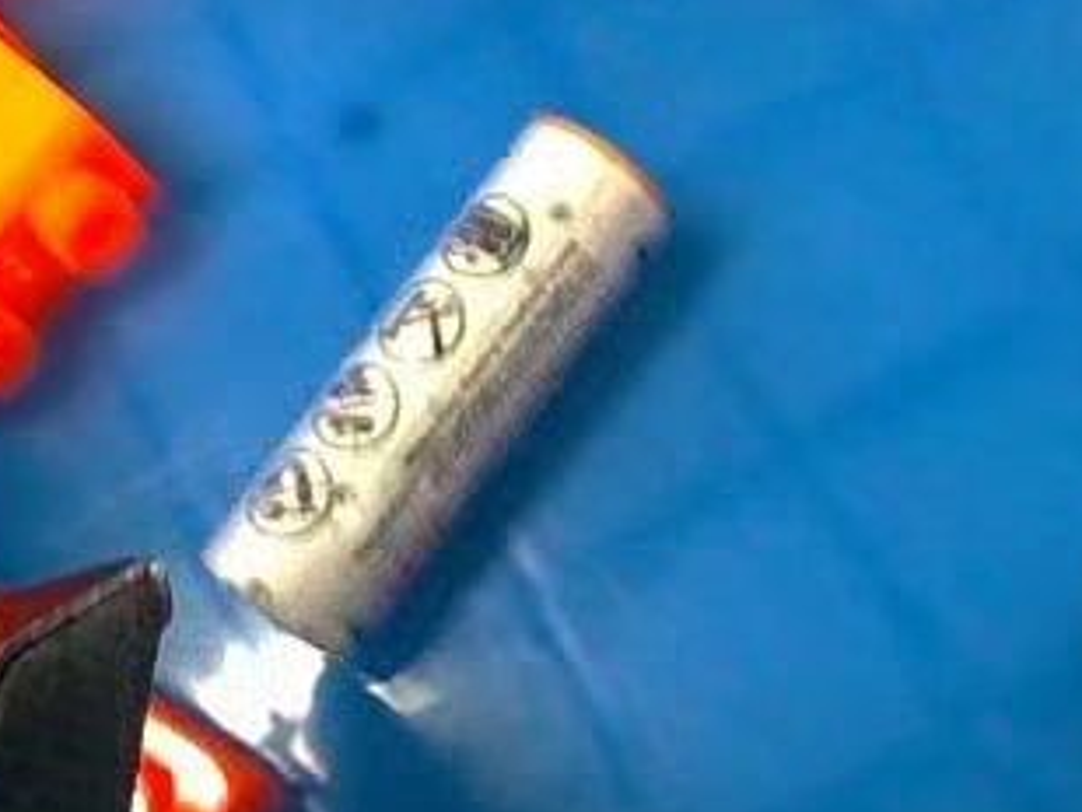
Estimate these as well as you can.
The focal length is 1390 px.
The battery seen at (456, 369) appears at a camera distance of 11 centimeters.
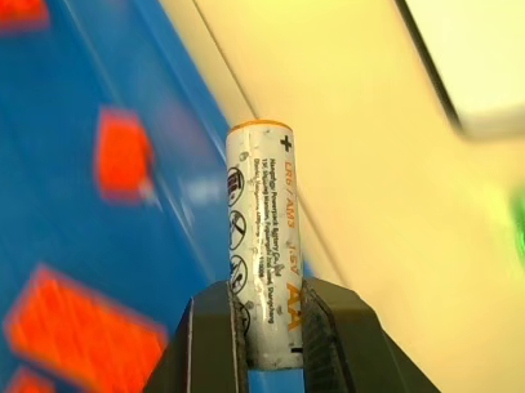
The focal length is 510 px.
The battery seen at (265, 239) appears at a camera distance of 10 centimeters.
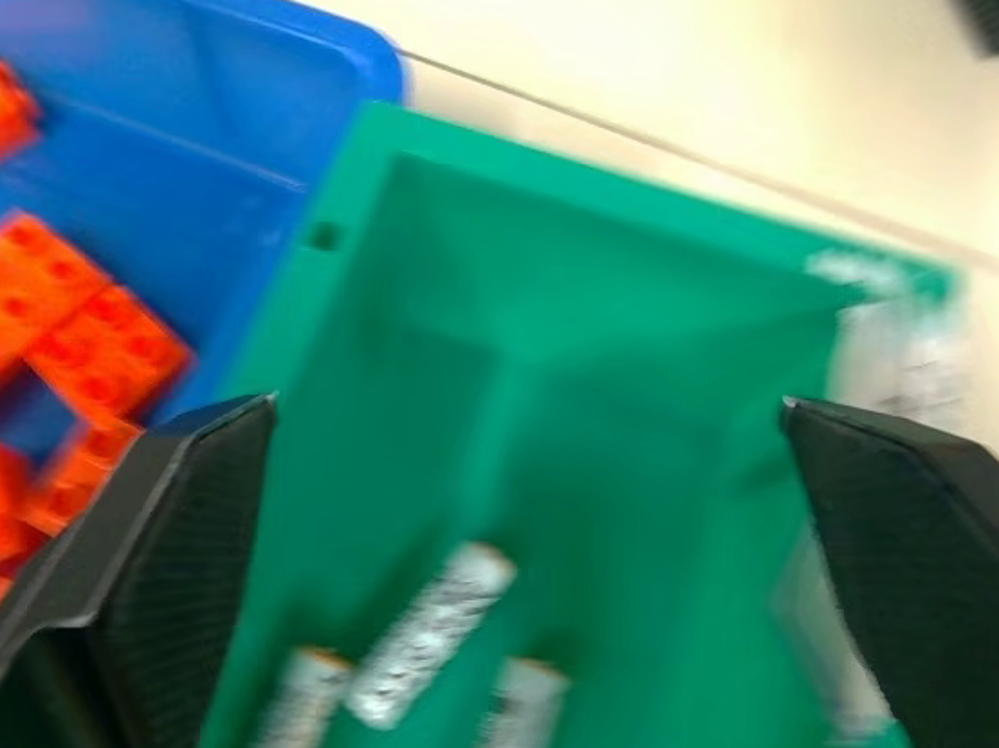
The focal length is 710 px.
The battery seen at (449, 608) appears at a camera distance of 18 centimeters.
